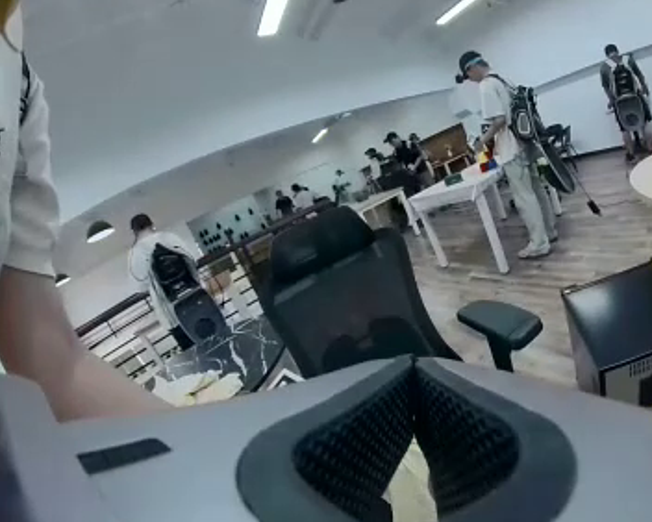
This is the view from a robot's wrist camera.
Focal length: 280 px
**Question:** The spot at pixel <517, 248> or the spot at pixel <536, 374>: which one is nearer the camera?
**Answer:** the spot at pixel <536, 374>

**Question:** Estimate how far from the lens the spot at pixel <571, 374> is.
**Answer:** The camera is 1.00 meters from the spot at pixel <571, 374>.

**Question:** Please report the distance between the lens and the spot at pixel <534, 147>.
**Answer:** Somewhere near 1.69 meters.

**Question:** The spot at pixel <328, 274> closer than the spot at pixel <247, 87>?
**Answer:** Yep.

**Question:** how far away is the spot at pixel <482, 297> from the camera in this shot
**Answer:** Roughly 2.03 meters.

**Question:** Length of the straight line joining the spot at pixel <482, 297> and the spot at pixel <328, 274>?
**Answer:** Estimated: 1.63 meters.

